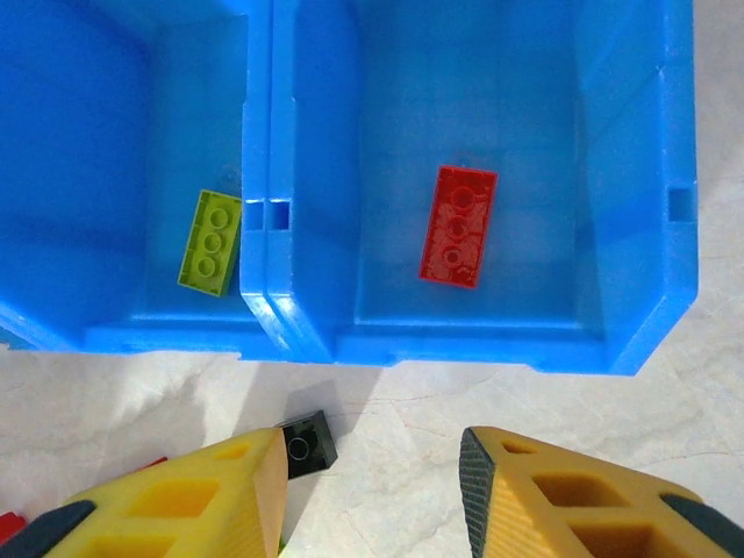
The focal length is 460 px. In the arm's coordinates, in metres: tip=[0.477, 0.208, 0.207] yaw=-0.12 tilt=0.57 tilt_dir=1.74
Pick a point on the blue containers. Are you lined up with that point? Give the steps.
Blue containers: at (465, 349)
Where the gripper would land: (428, 365)
Gap right in the picture ≈ 0.022 m
Gap up in the picture ≈ 0.013 m
Picture right, in the arm's axes = (cos(yaw), sin(yaw)) = (cos(-0.12), sin(-0.12)) = (0.993, -0.120)
Picture up, in the arm's axes = (-sin(yaw), cos(yaw)) = (0.120, 0.993)
Move = gap right × picture right + gap up × picture up = 0.022 × (0.993, -0.120) + 0.013 × (0.120, 0.993) = (0.023, 0.010) m
Target = tip + move = (0.477, 0.208) + (0.023, 0.010) = (0.500, 0.218) m
Length of the move = √(0.023² + 0.010²) = 0.025 m
Lined up (within 0.02 m)? 0.025 ≥ 0.02, so no
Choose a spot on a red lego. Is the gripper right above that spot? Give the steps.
Red lego: at (458, 226)
Where the gripper would land: (428, 365)
Gap right in the picture ≈ 0.021 m
Gap up in the picture ≈ 0.079 m
Picture right, in the arm's axes = (cos(yaw), sin(yaw)) = (cos(-0.12), sin(-0.12)) = (0.993, -0.120)
Picture up, in the arm's axes = (-sin(yaw), cos(yaw)) = (0.120, 0.993)
Move = gap right × picture right + gap up × picture up = 0.021 × (0.993, -0.120) + 0.079 × (0.120, 0.993) = (0.030, 0.076) m
Target = tip + move = (0.477, 0.208) + (0.030, 0.076) = (0.507, 0.284) m
Length of the move = √(0.030² + 0.076²) = 0.082 m
Lined up (within 0.02 m)? 0.082 ≥ 0.02, so no
